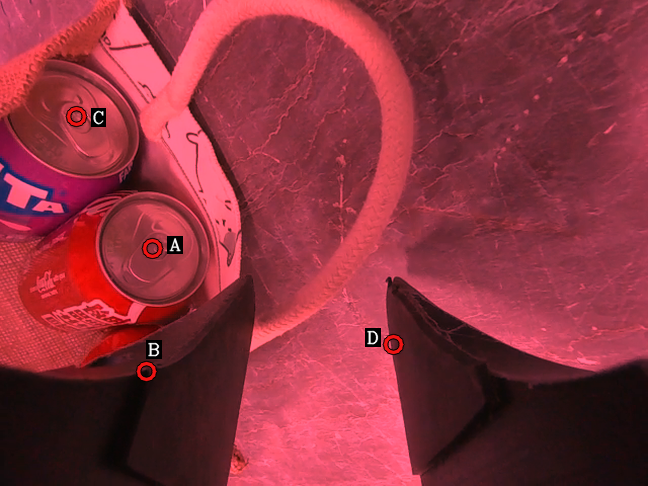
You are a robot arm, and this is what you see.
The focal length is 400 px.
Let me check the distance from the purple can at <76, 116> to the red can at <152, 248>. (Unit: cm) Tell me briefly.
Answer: Around 6.6 cm, point to point.
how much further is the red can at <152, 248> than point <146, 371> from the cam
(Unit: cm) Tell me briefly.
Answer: 11.9 cm.
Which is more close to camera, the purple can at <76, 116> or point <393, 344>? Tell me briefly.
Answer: Going with point <393, 344>.
